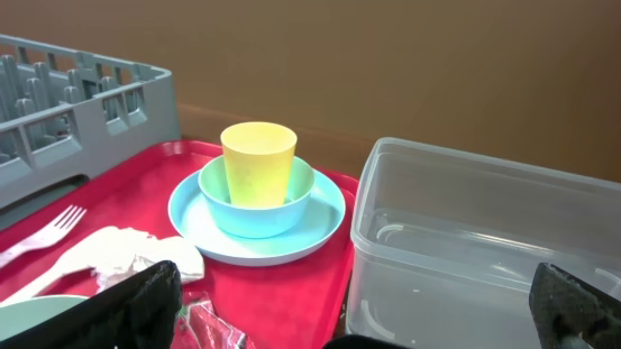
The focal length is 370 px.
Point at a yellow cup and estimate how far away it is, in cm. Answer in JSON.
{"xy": [258, 141], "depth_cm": 37.3}
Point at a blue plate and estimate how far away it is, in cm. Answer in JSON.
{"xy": [275, 249], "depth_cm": 34.6}
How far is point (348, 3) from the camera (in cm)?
55.1
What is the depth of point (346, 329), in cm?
28.4
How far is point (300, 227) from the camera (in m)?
0.38
